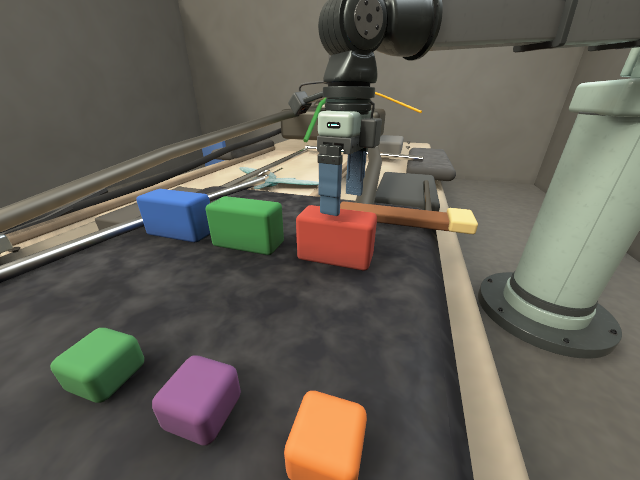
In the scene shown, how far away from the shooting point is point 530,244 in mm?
1075

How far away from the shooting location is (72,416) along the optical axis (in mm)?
233

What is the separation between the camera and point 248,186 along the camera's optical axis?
2.657ft

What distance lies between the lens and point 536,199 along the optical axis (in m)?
2.52

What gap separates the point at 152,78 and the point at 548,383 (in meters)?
4.06

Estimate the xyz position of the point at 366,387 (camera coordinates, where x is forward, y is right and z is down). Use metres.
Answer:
(0.257, 0.044, 0.138)

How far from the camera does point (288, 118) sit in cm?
177.2

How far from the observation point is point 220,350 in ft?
0.96

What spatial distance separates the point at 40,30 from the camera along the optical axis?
6.902 ft

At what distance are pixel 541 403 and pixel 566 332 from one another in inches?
13.77

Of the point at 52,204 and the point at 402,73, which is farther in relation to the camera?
the point at 402,73

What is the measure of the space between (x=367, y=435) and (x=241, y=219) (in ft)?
1.12

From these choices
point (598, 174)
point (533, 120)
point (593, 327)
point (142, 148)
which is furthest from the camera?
point (142, 148)

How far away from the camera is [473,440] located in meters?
0.34

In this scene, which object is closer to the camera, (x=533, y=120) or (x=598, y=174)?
(x=598, y=174)

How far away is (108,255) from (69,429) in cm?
31.8

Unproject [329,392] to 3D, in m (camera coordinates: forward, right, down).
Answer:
(0.253, 0.009, 0.141)

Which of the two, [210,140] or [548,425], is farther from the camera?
[210,140]

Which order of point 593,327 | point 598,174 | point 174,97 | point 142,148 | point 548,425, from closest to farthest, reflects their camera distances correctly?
point 548,425
point 598,174
point 593,327
point 142,148
point 174,97

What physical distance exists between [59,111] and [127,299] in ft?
9.67

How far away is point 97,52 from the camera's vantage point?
249.3 cm

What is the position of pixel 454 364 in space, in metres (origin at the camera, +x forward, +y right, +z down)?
(0.308, 0.151, 0.140)

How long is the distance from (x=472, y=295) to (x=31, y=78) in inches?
127.61
